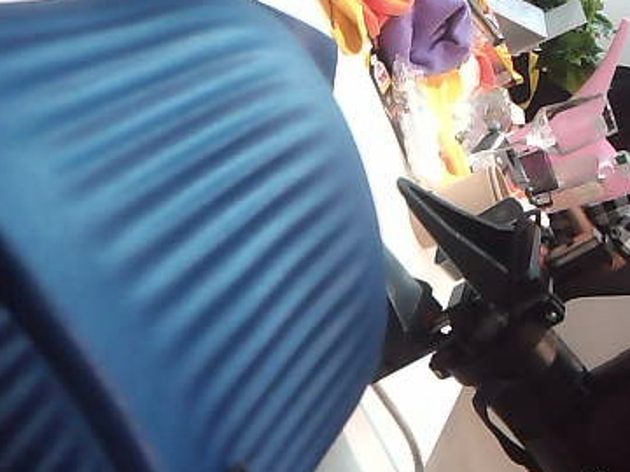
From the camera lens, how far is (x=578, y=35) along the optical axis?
147.2 cm

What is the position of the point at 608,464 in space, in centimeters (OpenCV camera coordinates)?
(15.7, 12.2, 44.8)

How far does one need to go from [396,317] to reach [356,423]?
12.7cm

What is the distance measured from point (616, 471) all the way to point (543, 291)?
10.7 cm

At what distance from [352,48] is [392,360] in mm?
425

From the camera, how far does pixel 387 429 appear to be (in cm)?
60.9

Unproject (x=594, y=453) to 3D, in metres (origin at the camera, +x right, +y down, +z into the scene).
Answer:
(0.150, 0.117, 0.449)

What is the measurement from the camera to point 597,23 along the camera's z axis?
1.496 meters

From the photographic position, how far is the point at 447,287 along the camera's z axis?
86.8 centimetres

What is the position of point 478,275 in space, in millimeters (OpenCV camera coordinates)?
(88, 21, 434)

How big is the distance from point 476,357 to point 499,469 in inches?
110.73

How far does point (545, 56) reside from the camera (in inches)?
60.77

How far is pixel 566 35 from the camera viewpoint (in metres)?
1.480

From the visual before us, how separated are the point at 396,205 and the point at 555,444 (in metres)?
0.384

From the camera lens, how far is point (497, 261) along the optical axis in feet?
1.448

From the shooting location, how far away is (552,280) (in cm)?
44.2

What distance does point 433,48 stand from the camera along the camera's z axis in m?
0.953
